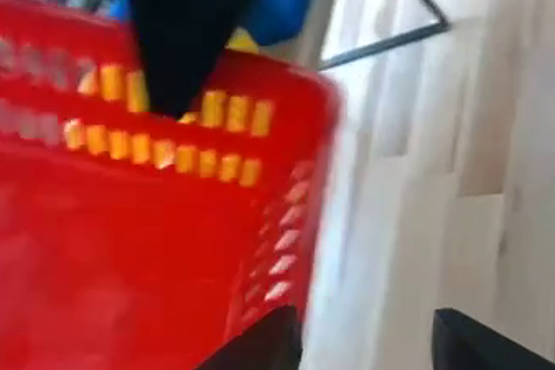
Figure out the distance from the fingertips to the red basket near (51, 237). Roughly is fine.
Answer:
Around 6 in
